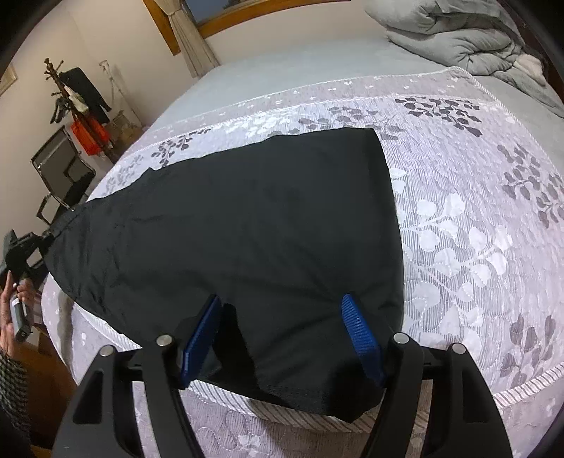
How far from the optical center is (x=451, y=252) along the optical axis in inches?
5.34

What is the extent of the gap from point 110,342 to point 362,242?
12.76 inches

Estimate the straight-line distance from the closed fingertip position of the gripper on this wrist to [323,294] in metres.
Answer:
0.025

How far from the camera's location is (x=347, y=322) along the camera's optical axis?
0.337 ft

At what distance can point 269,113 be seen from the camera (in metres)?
0.406

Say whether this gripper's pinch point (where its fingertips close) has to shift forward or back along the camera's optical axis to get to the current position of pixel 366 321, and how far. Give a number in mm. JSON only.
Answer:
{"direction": "back", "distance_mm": 44}

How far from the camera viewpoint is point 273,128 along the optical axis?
353mm

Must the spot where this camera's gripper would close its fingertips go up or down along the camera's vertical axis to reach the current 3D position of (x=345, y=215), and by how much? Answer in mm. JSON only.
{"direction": "up", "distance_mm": 53}

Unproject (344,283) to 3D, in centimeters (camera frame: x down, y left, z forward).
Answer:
(2.6, -3.9, 12.4)

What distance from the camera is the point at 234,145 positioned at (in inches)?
14.15

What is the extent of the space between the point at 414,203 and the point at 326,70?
612mm

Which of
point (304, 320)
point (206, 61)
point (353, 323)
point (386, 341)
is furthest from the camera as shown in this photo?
point (206, 61)

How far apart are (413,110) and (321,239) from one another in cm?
32.6

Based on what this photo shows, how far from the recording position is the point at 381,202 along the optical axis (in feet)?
0.456

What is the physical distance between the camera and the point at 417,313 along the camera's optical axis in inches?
5.00

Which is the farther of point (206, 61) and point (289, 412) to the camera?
point (206, 61)

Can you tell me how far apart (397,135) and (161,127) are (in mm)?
821

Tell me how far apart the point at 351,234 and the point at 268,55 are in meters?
1.385

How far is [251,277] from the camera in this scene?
14.2 cm

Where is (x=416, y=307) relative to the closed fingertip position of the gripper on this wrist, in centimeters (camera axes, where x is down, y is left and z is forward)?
(1.3, -9.8, 0.0)

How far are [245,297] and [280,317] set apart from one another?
2.8cm

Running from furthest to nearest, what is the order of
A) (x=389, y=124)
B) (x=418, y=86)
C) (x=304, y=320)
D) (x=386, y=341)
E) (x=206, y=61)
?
1. (x=206, y=61)
2. (x=418, y=86)
3. (x=389, y=124)
4. (x=304, y=320)
5. (x=386, y=341)

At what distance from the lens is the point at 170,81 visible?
1.655 meters

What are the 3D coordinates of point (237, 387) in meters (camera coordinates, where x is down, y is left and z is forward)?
(0.094, 0.027, 0.113)

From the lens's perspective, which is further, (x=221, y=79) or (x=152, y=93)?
(x=152, y=93)

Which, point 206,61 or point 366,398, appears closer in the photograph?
point 366,398

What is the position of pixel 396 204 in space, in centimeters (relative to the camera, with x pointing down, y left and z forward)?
(-3.3, -10.8, 18.0)
